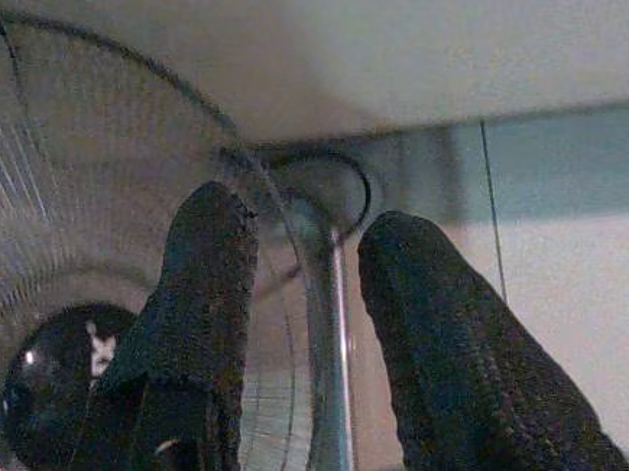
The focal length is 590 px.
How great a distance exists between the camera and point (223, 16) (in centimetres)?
39.4

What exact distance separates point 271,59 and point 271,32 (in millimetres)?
36

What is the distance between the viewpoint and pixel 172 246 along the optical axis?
0.087 m

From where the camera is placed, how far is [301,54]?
0.452 metres

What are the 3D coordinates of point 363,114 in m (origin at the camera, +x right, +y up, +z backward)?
(0.047, 0.120, -0.585)

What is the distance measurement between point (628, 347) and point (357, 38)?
0.416m

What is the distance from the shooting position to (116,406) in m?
0.062

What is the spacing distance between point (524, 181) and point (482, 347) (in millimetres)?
628

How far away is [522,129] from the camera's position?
667 millimetres

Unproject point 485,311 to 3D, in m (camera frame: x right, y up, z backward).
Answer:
(0.021, -0.009, -0.075)

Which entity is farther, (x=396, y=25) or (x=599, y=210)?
(x=599, y=210)

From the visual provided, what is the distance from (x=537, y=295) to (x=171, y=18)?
1.527ft

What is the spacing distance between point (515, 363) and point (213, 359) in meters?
0.034

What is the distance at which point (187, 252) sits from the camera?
83 mm

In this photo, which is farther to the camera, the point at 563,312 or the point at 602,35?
the point at 563,312

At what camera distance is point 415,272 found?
83 mm

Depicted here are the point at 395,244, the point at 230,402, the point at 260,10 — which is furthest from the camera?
the point at 260,10

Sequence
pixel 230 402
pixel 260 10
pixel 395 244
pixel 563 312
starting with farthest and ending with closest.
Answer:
pixel 563 312 → pixel 260 10 → pixel 395 244 → pixel 230 402

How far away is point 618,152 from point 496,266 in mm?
175

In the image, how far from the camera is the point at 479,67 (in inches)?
19.33

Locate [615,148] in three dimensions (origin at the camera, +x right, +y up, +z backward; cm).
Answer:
(31.7, 9.3, -64.5)

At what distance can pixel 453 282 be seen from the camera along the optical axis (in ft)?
0.258

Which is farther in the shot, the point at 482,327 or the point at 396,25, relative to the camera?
the point at 396,25
